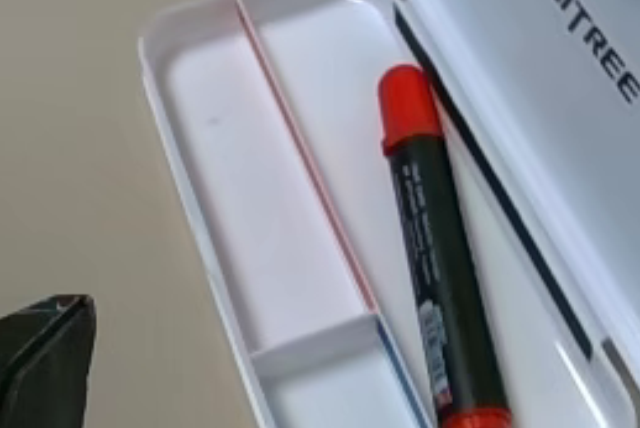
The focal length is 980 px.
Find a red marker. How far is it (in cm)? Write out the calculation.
Location: (458, 350)
Endpoints: (411, 264), (471, 250)
Span in pixels = √((471 - 411)² + (264 - 250)²) = 62 px
True span ≈ 1.7 cm
Distance from the camera = focal length · true span / span in pixels = 980 · 1.7 / 62 = 26.9 cm
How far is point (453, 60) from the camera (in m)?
0.298
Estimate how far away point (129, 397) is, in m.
0.266
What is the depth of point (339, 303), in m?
0.271
